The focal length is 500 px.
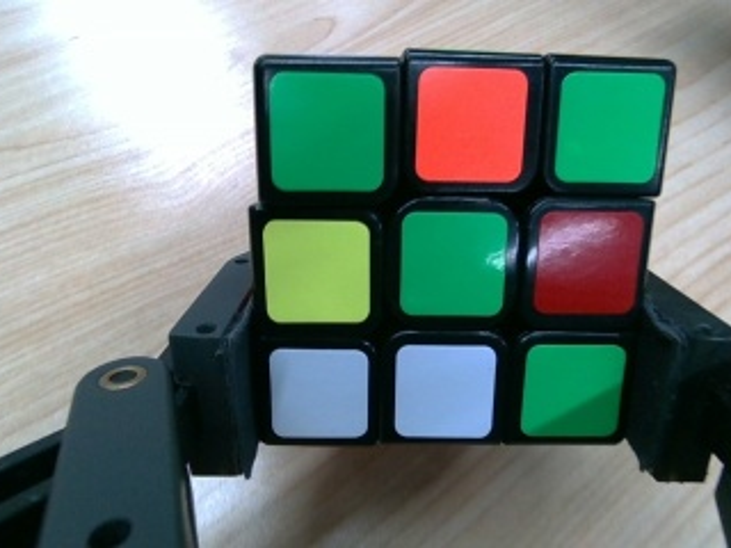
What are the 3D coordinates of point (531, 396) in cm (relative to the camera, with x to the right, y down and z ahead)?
(2.6, 1.9, 7.7)

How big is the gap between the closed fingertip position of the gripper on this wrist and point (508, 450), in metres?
0.04

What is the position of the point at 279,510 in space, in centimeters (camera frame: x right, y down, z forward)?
(-1.8, 5.0, 10.5)

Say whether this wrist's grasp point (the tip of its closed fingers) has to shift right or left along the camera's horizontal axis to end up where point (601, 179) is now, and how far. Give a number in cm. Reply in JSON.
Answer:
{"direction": "right", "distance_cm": 2.2}

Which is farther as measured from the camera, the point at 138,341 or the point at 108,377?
the point at 138,341

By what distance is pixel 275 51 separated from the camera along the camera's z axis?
0.19 m

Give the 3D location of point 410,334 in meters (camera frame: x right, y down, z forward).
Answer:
(0.007, 0.009, 0.076)

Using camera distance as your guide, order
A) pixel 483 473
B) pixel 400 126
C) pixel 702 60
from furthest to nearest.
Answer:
pixel 702 60 → pixel 483 473 → pixel 400 126

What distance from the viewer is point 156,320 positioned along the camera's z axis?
0.13 meters

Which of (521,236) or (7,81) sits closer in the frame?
(521,236)

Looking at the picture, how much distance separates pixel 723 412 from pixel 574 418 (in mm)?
20

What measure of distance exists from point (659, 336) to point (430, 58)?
5.2 centimetres

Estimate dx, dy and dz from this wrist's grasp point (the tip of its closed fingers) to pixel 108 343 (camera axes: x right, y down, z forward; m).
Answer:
(-0.077, 0.016, 0.014)

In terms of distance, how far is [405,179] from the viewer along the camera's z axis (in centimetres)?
7.1

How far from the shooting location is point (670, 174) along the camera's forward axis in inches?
6.24

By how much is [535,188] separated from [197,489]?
0.09m

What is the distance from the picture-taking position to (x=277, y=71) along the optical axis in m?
0.07

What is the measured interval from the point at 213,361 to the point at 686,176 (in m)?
0.16

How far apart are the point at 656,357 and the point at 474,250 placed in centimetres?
3.1

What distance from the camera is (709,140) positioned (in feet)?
0.55

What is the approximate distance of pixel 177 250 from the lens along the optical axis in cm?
14.1

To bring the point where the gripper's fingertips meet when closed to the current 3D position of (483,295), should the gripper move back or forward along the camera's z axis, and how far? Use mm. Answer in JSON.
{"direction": "back", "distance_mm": 36}

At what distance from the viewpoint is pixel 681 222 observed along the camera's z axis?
148 mm

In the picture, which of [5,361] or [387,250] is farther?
[5,361]

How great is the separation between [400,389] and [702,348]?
0.141 feet

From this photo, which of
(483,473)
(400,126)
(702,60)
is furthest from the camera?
(702,60)

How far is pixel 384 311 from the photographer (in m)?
0.08
